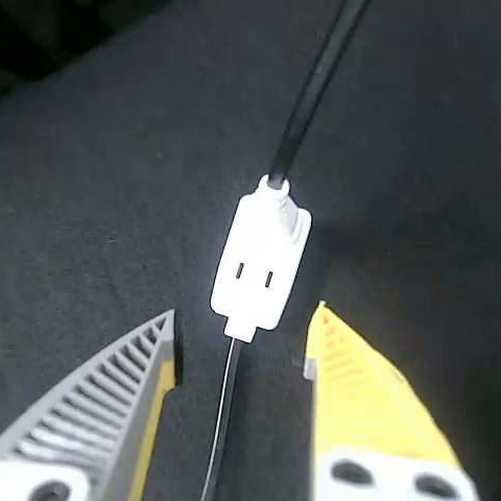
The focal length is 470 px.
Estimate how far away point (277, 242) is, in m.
0.17
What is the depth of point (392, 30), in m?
0.20
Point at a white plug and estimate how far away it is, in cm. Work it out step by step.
Location: (264, 245)
Edge pixels: (225, 248), (296, 271)
Apparent span = √((296 - 225)² + (271 - 248)²) = 75 px
True span ≈ 2.8 cm
Depth = focal length · true span / apparent span = 470 · 2.8 / 75 = 17.5 cm
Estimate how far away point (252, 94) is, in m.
0.21
